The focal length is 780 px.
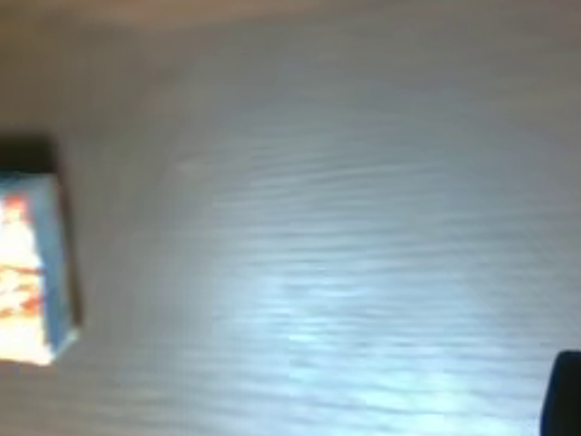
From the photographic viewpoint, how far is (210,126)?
0.936 ft

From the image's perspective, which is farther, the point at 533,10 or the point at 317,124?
the point at 317,124

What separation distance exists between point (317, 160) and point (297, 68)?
0.110 ft

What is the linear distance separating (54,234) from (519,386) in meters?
0.178

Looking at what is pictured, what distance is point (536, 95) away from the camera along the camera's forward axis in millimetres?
267

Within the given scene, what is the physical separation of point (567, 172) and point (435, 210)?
0.139 feet

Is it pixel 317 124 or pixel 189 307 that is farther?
pixel 189 307

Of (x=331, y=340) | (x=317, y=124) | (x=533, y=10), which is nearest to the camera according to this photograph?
(x=533, y=10)

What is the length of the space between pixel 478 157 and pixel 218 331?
117 millimetres

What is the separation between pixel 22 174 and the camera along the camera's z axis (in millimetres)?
303

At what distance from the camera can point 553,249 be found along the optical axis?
0.284m

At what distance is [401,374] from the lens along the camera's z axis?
12.15 inches

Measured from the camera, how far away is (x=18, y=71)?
28.8cm

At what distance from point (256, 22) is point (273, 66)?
1.6 centimetres

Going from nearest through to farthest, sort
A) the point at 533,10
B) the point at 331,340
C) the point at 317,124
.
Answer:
the point at 533,10 < the point at 317,124 < the point at 331,340

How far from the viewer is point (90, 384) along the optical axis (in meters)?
0.334

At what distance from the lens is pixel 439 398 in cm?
31.0

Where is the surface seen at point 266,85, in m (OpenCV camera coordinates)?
(-0.009, -0.047, 0.277)

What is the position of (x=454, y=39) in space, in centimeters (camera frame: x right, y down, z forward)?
(5.1, -5.8, 26.4)

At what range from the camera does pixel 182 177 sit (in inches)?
11.57

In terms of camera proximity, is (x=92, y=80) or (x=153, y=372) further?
(x=153, y=372)

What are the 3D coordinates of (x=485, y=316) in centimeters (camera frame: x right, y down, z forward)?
(6.5, 3.4, 29.5)

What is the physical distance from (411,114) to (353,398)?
0.113 m
